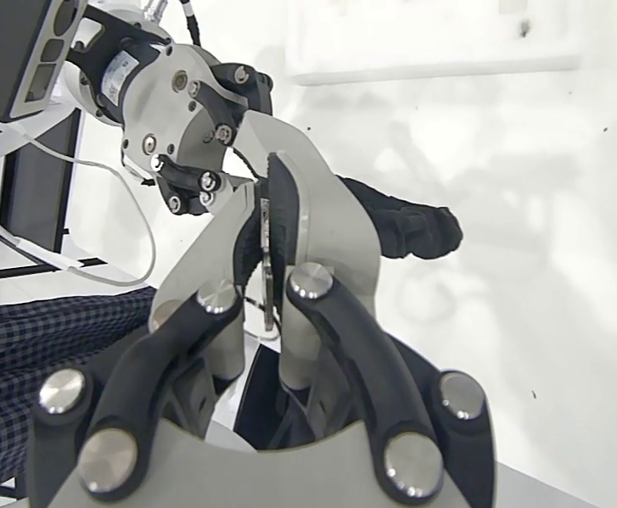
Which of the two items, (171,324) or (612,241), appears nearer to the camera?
(171,324)

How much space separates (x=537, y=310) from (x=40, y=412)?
0.446 m

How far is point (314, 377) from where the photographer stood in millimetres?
95

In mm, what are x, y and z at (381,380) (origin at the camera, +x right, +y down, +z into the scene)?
(12, 21, 74)

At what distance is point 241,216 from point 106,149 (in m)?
0.706

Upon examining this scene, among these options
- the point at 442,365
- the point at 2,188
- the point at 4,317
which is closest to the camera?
the point at 442,365

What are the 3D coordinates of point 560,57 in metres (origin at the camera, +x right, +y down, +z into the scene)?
(0.226, -0.173, 0.347)

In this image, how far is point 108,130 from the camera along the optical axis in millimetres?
689

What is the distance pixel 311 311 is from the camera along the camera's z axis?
0.085m

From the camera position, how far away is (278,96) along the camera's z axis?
20.47 inches

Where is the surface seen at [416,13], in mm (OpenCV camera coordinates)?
(114, -252, 400)

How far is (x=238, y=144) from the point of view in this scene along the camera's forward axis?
0.179m

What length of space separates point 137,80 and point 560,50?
360 millimetres

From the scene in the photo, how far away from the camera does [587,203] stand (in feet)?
1.276

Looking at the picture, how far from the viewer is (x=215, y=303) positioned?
84mm

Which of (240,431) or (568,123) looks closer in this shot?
(568,123)

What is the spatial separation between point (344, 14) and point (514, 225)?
0.296m

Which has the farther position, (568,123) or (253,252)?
(568,123)

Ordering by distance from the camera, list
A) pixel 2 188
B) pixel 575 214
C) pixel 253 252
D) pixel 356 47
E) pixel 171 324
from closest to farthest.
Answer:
1. pixel 171 324
2. pixel 253 252
3. pixel 575 214
4. pixel 356 47
5. pixel 2 188

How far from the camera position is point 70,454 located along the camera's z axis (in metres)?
0.063

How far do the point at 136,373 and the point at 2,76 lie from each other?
13.0 centimetres

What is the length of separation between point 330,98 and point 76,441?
1.577 feet

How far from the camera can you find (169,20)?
1.913ft
